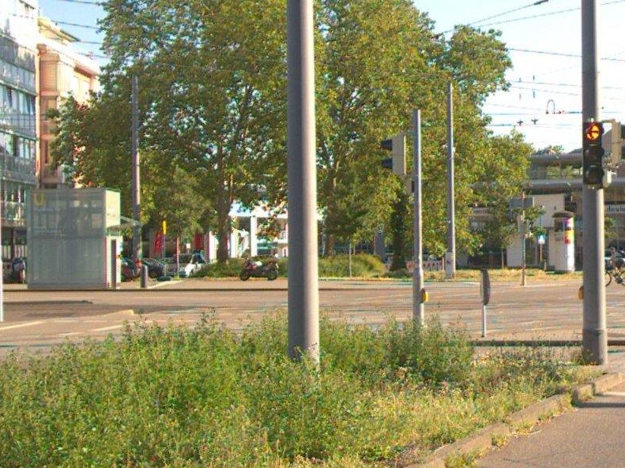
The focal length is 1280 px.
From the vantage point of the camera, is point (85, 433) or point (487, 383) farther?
point (487, 383)

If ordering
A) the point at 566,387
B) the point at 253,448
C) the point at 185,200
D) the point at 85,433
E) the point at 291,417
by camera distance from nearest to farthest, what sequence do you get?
the point at 253,448 < the point at 85,433 < the point at 291,417 < the point at 566,387 < the point at 185,200

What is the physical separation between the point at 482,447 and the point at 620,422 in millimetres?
2447

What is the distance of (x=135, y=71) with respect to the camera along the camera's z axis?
76479mm

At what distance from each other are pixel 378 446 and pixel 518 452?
1.12m

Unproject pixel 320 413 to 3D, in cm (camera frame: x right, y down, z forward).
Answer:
(6, 120, 902)

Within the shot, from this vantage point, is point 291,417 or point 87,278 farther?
point 87,278

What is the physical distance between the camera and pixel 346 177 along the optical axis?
2744 inches

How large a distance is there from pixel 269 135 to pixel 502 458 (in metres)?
66.7

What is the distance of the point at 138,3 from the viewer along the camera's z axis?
7901 cm

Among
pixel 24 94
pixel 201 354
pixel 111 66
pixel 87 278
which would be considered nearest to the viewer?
pixel 201 354

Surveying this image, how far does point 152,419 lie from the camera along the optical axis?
883 centimetres

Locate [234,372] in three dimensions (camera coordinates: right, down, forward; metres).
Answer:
(-0.61, 1.05, 10.32)

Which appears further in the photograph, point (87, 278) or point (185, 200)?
point (185, 200)

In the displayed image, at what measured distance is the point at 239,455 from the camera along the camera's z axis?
7.88 meters

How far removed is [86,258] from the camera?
5738cm

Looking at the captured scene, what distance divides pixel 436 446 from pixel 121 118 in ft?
228

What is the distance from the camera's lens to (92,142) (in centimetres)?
7416

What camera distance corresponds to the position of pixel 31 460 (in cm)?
845

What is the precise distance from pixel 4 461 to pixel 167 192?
205ft

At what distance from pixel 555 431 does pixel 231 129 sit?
6372 centimetres

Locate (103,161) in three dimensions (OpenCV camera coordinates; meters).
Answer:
(-11.26, -3.79, 72.09)

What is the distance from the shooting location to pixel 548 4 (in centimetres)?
2248
